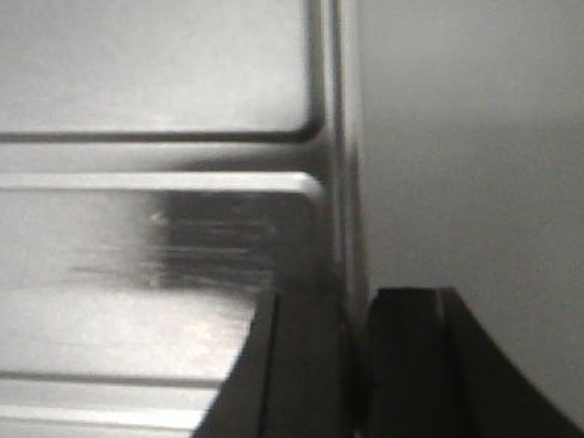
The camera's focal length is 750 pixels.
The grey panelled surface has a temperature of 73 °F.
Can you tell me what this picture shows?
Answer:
It is a blurry close-up of a grey, shiny surface with raised ridges and recessed rounded-corner panels, with dark gripper fingers at the bottom edge.
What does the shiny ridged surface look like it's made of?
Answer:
Metal, by the look of it
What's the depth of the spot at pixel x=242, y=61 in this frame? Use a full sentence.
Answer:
The spot at pixel x=242, y=61 lies at roughly 13.2 centimetres from the camera.
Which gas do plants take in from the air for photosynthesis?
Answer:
Carbon dioxide
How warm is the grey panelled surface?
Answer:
73 °F
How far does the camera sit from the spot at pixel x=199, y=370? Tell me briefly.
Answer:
The depth of the spot at pixel x=199, y=370 is 14.3 centimetres.
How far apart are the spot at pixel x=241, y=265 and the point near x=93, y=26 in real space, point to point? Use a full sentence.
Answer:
A straight line from the spot at pixel x=241, y=265 to the point near x=93, y=26 would be 5.1 centimetres long.
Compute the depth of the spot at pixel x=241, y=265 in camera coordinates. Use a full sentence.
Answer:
The spot at pixel x=241, y=265 has a depth from the camera of 13.6 centimetres.
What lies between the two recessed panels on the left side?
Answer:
A raised horizontal strip of the same grey surface lies between them.
